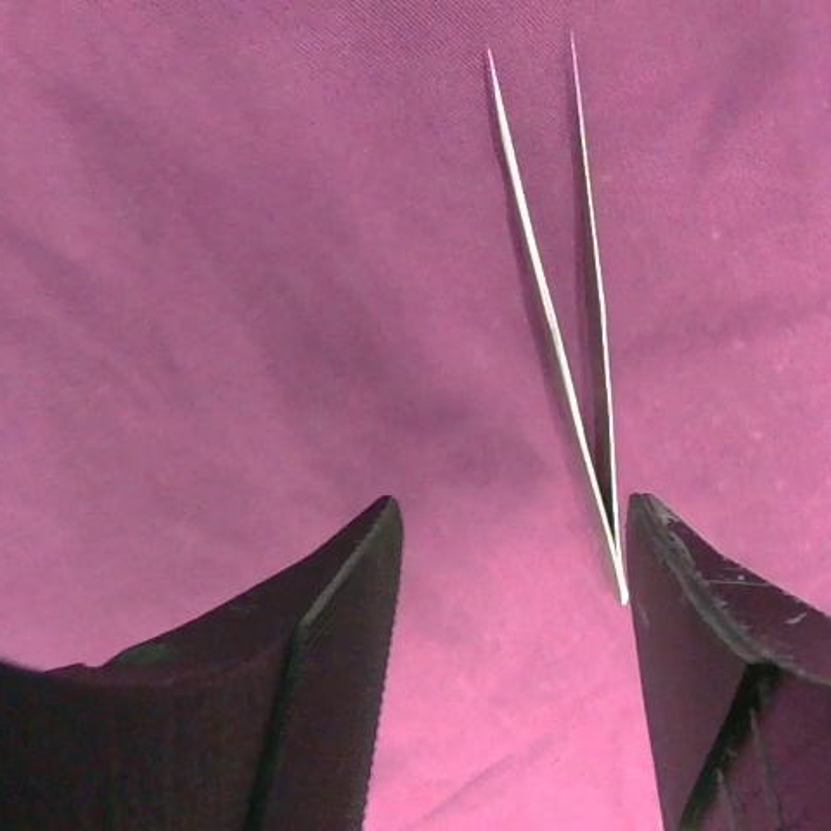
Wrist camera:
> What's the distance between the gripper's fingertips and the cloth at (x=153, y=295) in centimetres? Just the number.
8.2
